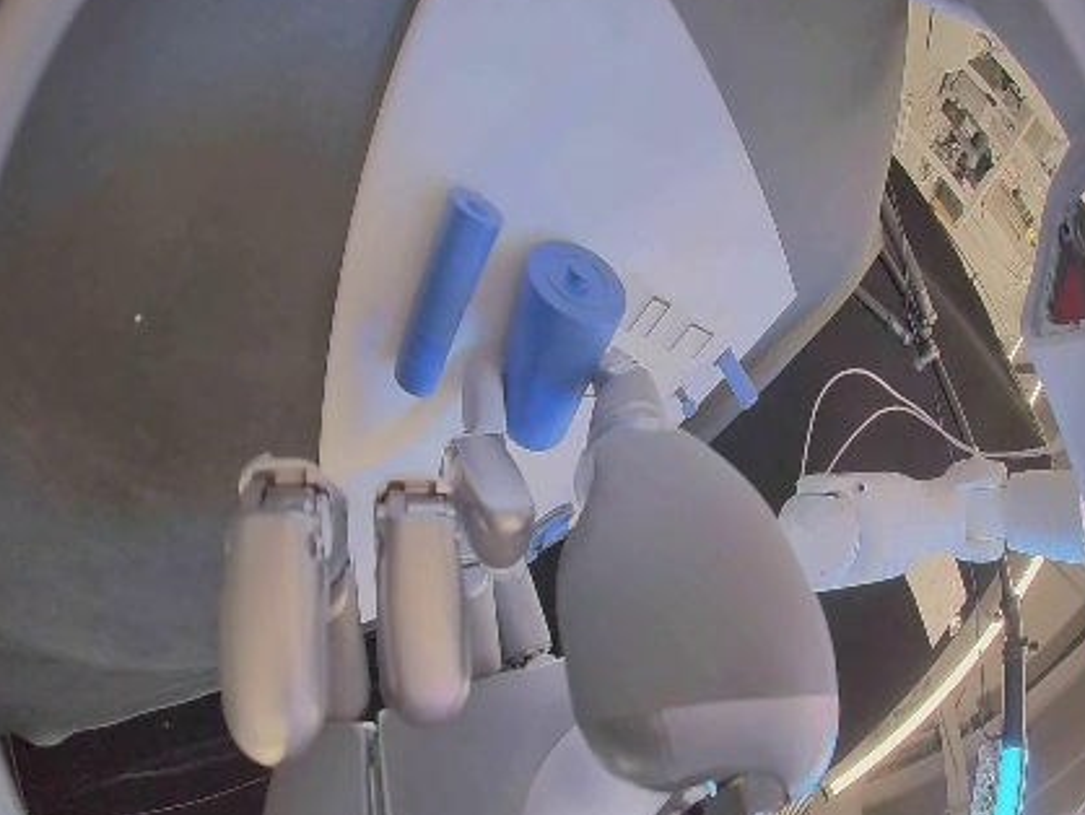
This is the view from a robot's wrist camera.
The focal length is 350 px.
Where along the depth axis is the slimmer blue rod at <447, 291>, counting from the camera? It's roughly 8 cm from the lens.
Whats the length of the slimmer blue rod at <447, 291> Somewhere around 5 cm.
